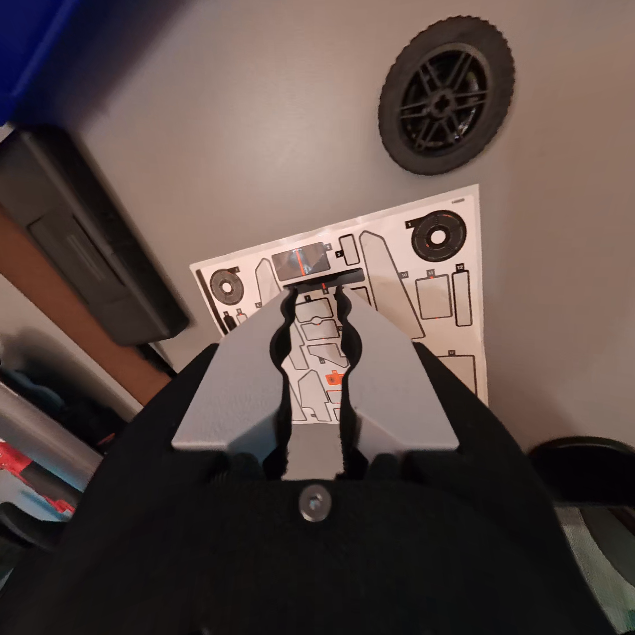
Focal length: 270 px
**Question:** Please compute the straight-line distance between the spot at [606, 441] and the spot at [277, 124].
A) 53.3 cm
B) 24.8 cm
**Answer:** B)

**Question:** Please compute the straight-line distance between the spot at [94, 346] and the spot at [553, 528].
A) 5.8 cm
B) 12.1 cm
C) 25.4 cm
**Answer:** C)

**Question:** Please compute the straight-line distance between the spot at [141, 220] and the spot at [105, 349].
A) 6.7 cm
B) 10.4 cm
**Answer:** B)

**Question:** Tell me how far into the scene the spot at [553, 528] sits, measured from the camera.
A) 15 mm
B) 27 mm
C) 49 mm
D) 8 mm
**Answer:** C)

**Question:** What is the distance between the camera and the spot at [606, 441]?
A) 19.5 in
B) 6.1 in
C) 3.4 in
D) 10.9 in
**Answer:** B)

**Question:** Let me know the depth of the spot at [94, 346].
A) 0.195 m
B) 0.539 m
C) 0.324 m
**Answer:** A)

